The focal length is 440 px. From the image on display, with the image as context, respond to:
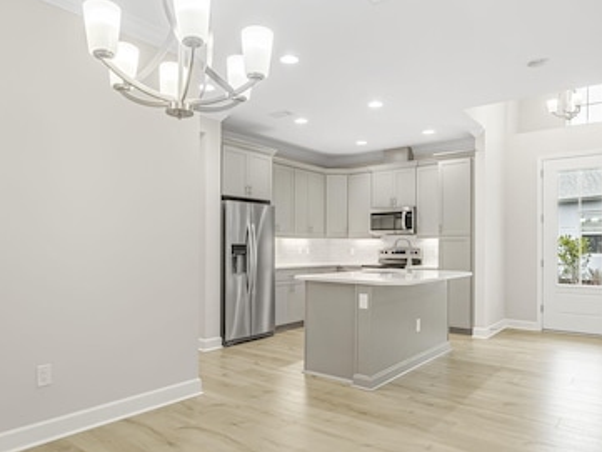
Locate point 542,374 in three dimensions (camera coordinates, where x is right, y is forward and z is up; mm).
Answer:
(2298, 4234, -1429)

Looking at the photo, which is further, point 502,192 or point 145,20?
point 502,192

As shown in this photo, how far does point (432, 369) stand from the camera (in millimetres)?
4391

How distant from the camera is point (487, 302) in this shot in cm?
608

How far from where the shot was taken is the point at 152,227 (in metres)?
3.23

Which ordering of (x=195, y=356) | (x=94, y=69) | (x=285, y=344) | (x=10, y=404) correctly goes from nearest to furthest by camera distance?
(x=10, y=404) → (x=94, y=69) → (x=195, y=356) → (x=285, y=344)

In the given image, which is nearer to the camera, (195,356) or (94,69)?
(94,69)

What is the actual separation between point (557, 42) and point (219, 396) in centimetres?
376

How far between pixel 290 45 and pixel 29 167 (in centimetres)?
210

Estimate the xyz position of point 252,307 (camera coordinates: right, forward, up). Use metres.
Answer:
(-0.63, 5.61, -1.06)

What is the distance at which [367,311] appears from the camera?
3.84 metres

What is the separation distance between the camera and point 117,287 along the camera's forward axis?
2.99 m

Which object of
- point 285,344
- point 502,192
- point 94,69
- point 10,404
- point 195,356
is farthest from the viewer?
point 502,192

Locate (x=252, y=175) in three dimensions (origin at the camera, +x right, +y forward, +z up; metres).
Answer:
(-0.65, 5.86, 0.64)

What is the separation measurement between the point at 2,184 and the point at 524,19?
3.49m

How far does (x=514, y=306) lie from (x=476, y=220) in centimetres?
158

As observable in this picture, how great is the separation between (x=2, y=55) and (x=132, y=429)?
94.1 inches

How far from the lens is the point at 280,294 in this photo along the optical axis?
6276mm

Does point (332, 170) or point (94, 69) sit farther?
point (332, 170)

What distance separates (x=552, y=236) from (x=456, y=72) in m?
3.57

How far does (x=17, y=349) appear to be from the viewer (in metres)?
2.50

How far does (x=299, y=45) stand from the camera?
3.57m

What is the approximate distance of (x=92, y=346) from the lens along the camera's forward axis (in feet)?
9.33
